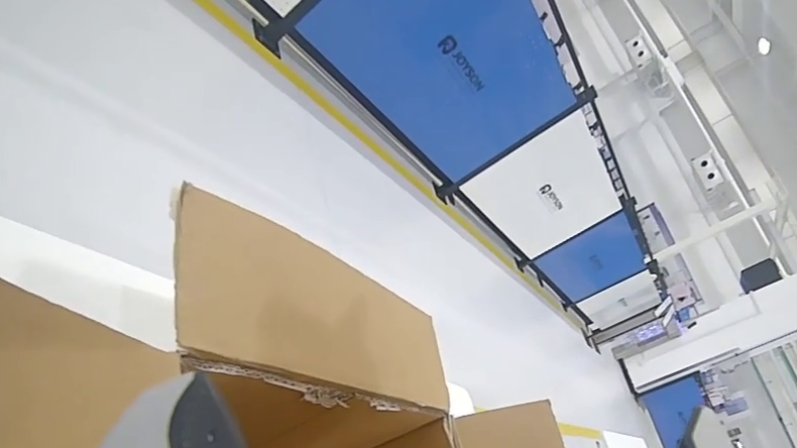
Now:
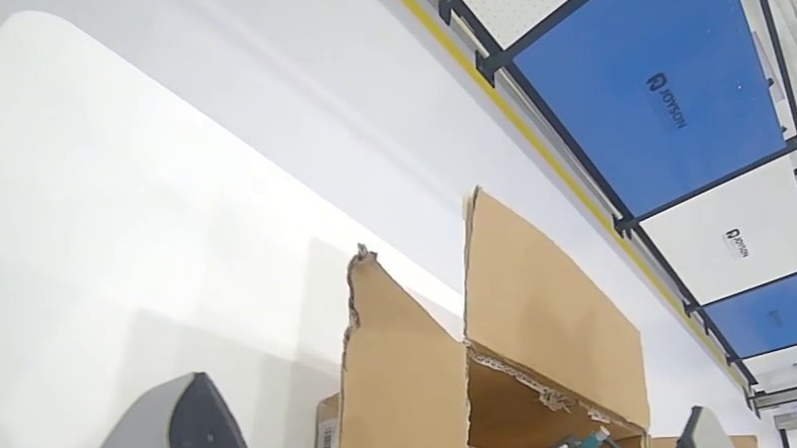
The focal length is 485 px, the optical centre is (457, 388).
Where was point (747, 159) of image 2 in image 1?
[546, 116]
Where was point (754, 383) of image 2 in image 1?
[590, 323]
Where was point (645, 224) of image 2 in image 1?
[465, 188]
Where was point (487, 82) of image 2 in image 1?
[272, 53]
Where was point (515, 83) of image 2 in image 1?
[302, 51]
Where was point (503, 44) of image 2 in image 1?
[282, 11]
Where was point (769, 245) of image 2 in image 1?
[579, 196]
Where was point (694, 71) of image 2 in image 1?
[482, 33]
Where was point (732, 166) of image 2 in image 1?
[533, 125]
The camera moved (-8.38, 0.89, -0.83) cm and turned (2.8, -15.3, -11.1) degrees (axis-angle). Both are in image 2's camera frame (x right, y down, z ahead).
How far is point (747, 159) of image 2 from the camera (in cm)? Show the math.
Same point in image 1: (546, 116)
Lens distortion: small
Without the rotation = (546, 116) rotated by (-2.8, 15.3, 11.1) degrees = (740, 157)
Disparity in x = 740 - 747 = -7 px, too small to triangulate
Depth ≈ 268.9 cm
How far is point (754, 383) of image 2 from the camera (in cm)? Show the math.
Same point in image 1: (590, 323)
Lens distortion: small
Without the rotation = (590, 323) rotated by (-2.8, 15.3, 11.1) degrees = (752, 384)
Disparity in x = 752 - 754 = -2 px, too small to triangulate
Depth ≈ 522.0 cm
